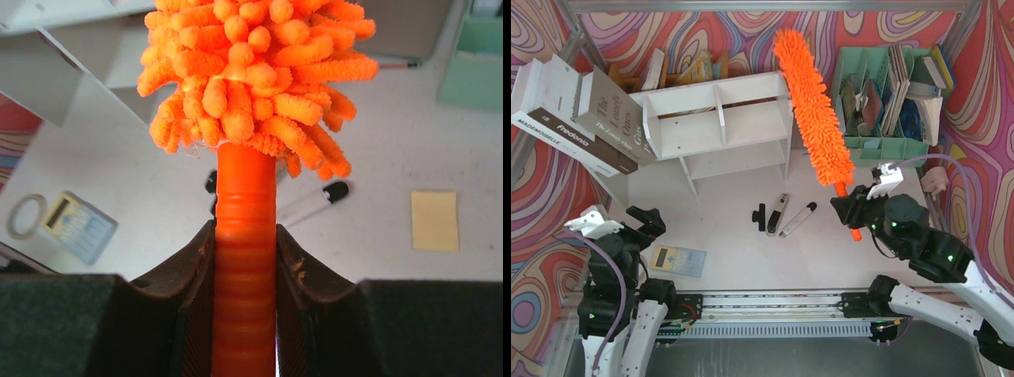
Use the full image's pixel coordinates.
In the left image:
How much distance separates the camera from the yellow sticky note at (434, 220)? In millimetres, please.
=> 394 mm.
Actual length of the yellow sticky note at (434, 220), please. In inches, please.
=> 3.0 in.
